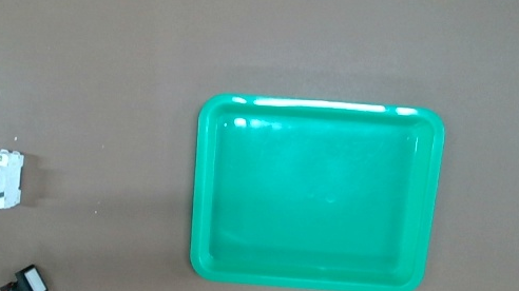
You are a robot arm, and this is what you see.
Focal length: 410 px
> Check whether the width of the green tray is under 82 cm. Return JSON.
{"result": true}
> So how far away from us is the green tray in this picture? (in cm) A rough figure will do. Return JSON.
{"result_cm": 59}
